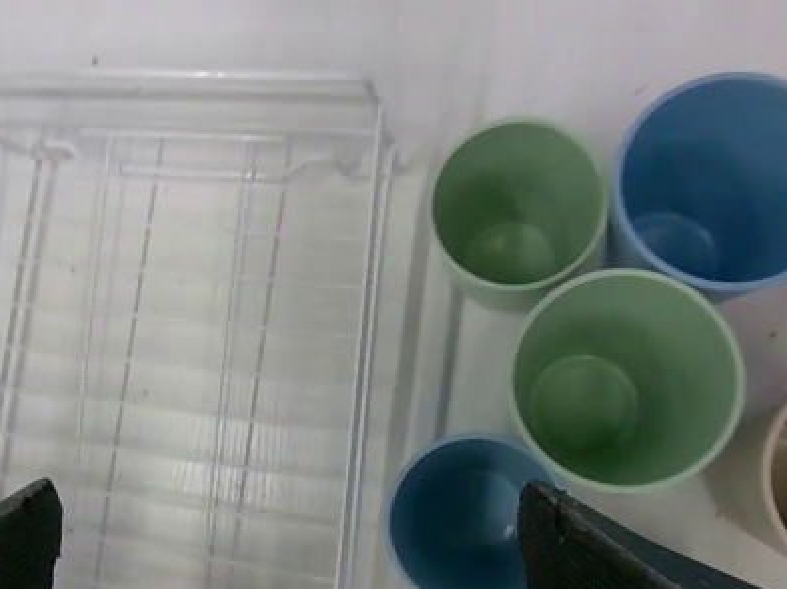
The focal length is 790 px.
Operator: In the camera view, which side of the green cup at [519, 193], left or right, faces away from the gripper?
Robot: right
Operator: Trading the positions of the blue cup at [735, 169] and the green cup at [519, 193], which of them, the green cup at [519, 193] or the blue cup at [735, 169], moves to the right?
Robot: the green cup
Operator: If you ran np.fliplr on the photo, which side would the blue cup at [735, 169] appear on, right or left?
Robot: left
